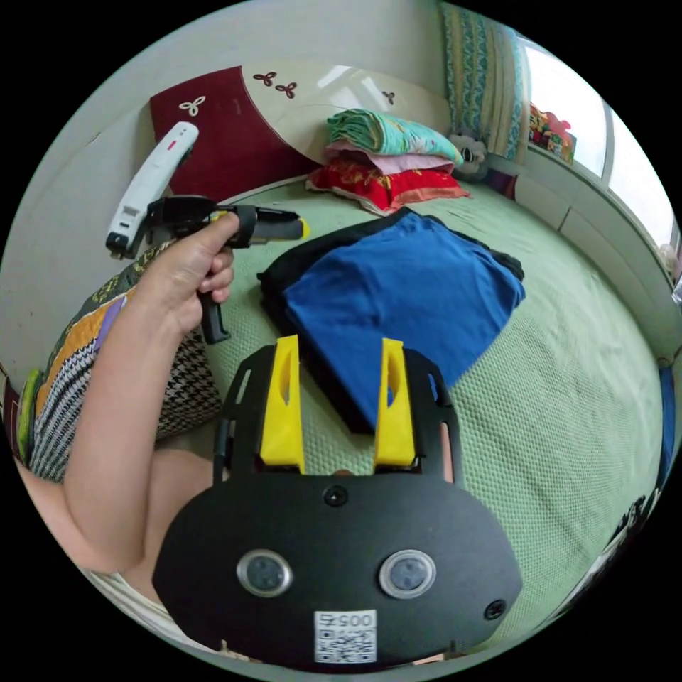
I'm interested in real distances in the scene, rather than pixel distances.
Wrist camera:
Q: Tell me how far it is between pixel (465,350) and pixel (340,461).
A: 20.1 cm
Q: Of pixel (197,350) and pixel (384,287), which has the smaller depth?
A: Pixel (384,287)
Q: Is pixel (465,350) in front of pixel (255,325), as seen from the camera?
A: Yep
Q: Tell me how far into the scene pixel (386,195) sits, measured from the camera.
A: 52.6 cm
Q: Estimate the camera's range to pixel (385,271).
A: 25.3 cm
Q: Distance of pixel (340,461) from the lens?
A: 21.6 cm
